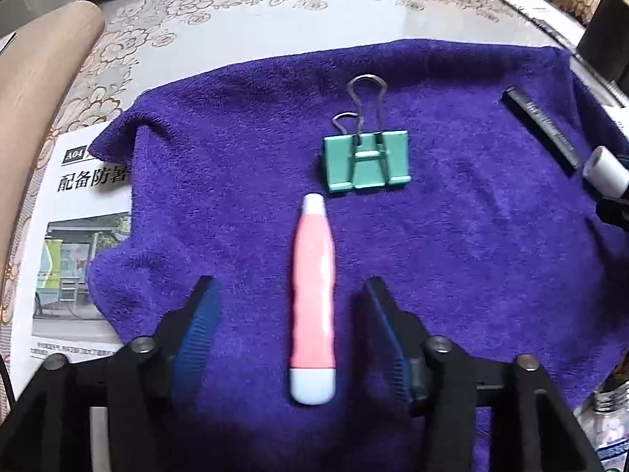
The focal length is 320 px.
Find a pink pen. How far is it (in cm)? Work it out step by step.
Location: (314, 298)
Endpoints: (292, 299), (333, 299)
Size in pixels = 333 - 292 = 41 px
Actual size ≈ 1.6 cm
Distance = focal length · actual size / size in pixels = 320 · 1.6 / 41 = 12.5 cm
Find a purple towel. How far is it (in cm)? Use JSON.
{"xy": [219, 154], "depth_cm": 15.1}
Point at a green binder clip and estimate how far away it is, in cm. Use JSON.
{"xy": [368, 159], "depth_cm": 14.6}
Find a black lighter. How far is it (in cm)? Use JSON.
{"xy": [542, 126], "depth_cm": 16.4}
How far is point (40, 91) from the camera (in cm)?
18.9
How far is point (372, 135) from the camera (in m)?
0.143
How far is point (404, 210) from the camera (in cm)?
14.5
